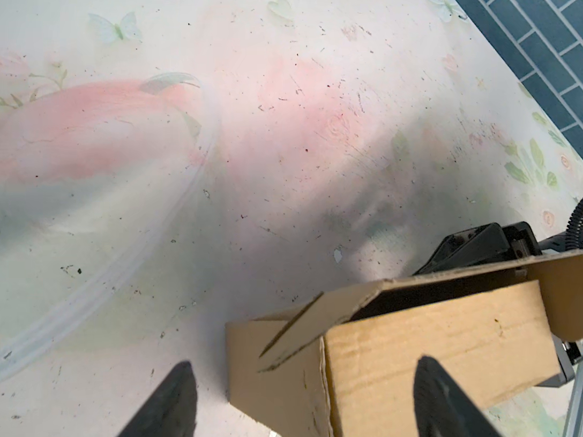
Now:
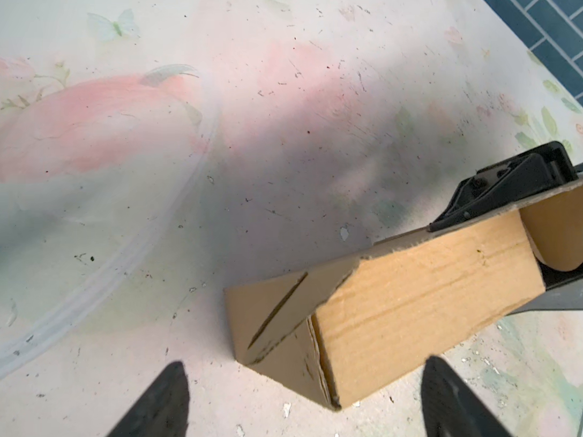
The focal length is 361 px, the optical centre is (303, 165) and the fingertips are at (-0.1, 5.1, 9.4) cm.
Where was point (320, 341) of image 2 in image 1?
[332, 393]
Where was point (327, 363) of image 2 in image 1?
[337, 419]
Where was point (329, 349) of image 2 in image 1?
[340, 405]
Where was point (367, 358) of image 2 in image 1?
[377, 420]
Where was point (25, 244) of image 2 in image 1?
[9, 252]
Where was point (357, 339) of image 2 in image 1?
[369, 398]
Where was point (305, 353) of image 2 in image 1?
[313, 405]
